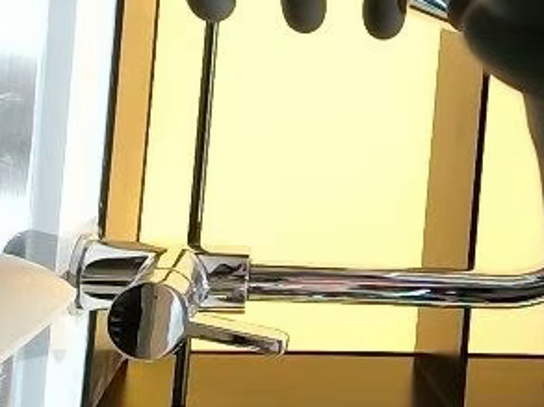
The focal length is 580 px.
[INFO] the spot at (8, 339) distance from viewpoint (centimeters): 18.6
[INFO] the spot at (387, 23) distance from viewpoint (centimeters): 19.5
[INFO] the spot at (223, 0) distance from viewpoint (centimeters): 17.1
